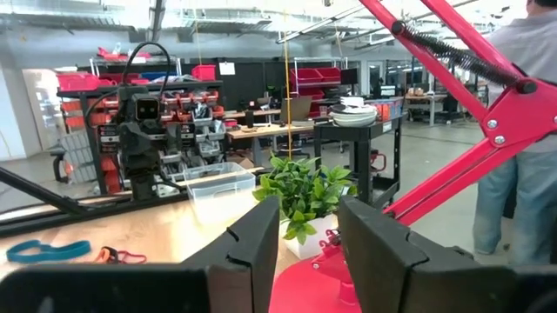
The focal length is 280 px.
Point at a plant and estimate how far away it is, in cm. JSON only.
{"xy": [308, 191], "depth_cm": 39.8}
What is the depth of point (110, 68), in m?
2.773
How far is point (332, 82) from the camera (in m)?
4.732
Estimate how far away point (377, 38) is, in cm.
508.3
